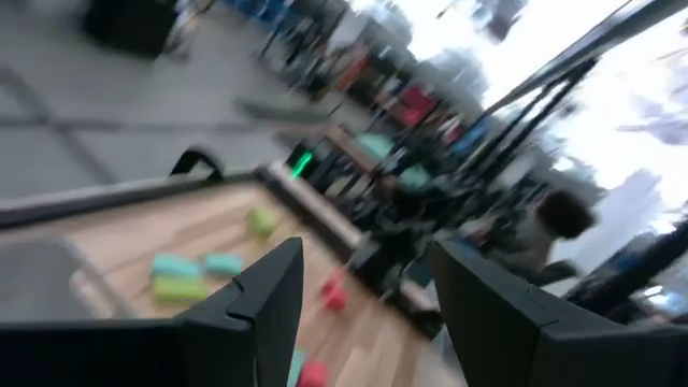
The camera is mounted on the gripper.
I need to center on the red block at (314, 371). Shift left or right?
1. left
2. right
1
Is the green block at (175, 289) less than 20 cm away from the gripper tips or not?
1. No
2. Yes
1
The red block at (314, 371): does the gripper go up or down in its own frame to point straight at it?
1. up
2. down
2
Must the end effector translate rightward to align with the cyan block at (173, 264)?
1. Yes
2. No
2
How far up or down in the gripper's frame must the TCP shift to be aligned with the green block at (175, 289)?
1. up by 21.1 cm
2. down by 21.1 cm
2
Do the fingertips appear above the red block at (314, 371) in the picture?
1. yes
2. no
1
